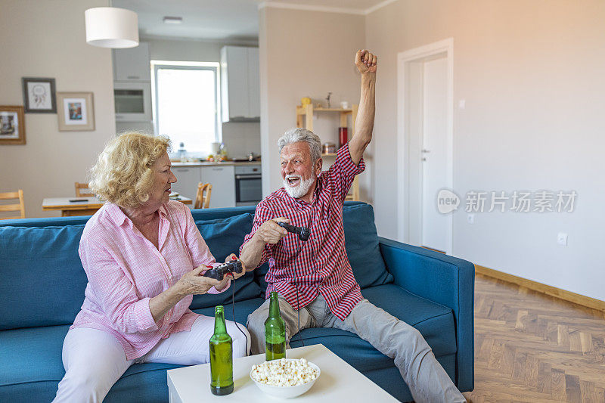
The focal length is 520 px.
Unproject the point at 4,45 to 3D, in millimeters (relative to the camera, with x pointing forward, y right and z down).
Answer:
(5188, -2988, -1564)

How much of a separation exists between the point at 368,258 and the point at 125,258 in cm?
121

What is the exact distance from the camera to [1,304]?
6.51ft

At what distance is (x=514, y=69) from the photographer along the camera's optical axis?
4.24 meters

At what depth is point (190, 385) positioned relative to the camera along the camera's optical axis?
1421 mm

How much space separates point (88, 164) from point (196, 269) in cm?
447

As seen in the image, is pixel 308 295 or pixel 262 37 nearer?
pixel 308 295

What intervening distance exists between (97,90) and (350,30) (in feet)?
9.98

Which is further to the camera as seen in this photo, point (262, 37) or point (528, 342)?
point (262, 37)

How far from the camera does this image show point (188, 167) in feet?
23.6

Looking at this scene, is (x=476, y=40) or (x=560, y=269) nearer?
(x=560, y=269)

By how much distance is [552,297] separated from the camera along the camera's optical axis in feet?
13.0

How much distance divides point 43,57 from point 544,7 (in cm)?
472

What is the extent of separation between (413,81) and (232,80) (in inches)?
117

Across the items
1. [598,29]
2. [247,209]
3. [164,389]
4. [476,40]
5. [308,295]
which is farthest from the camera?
[476,40]

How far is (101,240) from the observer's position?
170 centimetres

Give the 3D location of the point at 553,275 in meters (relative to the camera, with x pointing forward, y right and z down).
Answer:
(3.98, 1.94, 0.57)

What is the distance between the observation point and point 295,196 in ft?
7.20

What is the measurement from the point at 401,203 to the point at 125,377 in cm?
460

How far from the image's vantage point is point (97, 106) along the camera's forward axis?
218 inches

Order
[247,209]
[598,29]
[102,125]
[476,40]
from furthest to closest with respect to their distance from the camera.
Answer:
1. [102,125]
2. [476,40]
3. [598,29]
4. [247,209]

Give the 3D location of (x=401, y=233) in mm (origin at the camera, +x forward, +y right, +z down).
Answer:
(5965, 1148, 367)

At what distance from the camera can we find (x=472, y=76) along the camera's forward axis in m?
4.70
